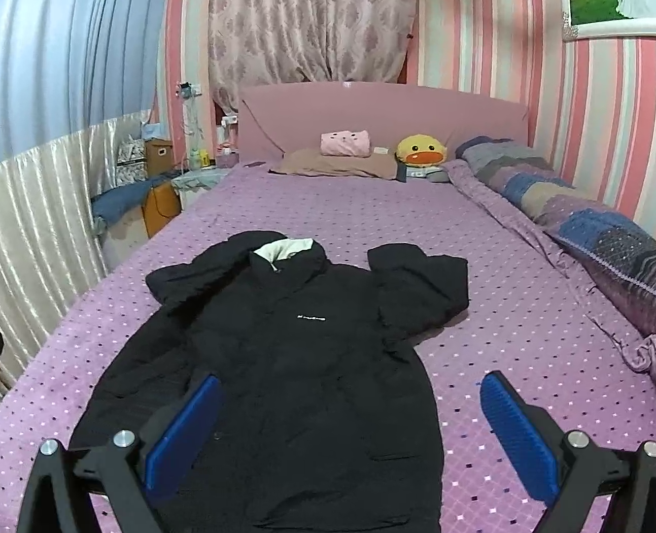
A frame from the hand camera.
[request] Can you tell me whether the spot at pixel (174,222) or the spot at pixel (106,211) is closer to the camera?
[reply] spot at pixel (174,222)
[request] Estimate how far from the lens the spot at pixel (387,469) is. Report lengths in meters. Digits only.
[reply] 0.32
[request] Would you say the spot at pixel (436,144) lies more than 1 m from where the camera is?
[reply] Yes.
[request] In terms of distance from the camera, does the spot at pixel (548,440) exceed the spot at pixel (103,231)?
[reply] No.
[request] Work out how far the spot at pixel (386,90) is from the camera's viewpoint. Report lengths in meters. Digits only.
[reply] 1.72
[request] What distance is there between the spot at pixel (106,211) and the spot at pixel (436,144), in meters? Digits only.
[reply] 1.97
